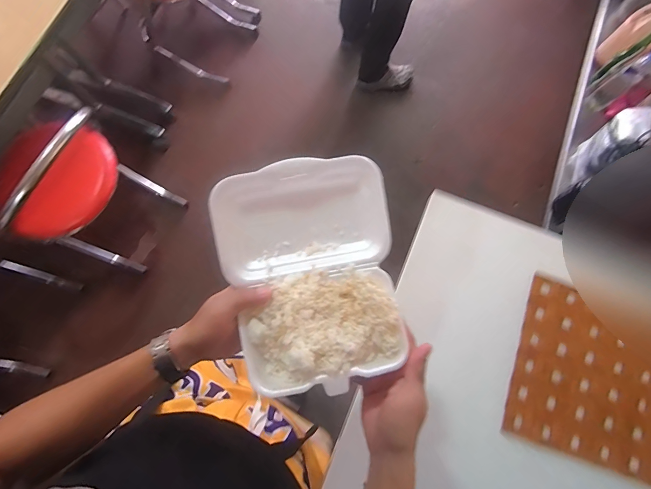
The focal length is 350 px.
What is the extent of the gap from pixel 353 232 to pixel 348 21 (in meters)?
1.51

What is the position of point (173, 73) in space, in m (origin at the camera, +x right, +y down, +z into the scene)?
(-0.689, -0.772, 1.593)

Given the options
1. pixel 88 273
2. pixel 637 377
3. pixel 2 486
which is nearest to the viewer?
pixel 2 486

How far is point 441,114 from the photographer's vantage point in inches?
61.98

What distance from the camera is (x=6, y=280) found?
4.344ft

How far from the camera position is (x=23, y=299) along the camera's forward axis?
4.394 ft

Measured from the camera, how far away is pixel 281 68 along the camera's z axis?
5.336 feet

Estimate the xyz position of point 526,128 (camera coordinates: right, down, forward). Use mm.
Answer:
(878, -506, 1541)

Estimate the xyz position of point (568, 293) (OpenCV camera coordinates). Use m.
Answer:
(0.448, 0.091, 0.650)

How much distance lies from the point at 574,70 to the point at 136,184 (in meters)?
1.92

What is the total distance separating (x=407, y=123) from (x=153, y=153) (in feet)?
3.69

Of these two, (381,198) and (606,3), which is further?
(606,3)

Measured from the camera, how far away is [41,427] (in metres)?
0.34

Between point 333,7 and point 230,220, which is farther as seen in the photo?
point 333,7

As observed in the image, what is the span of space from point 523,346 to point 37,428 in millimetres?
697

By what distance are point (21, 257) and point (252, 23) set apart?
143.7 centimetres

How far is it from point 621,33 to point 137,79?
215.9 centimetres

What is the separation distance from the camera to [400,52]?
168.9 cm

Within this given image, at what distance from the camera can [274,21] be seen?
171.3 cm

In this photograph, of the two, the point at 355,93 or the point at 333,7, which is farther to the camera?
the point at 333,7

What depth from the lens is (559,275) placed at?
2.163 feet

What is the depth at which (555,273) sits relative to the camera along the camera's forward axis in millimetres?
661

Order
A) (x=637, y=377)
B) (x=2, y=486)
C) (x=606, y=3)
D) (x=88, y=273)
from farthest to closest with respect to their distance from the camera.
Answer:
1. (x=606, y=3)
2. (x=88, y=273)
3. (x=637, y=377)
4. (x=2, y=486)
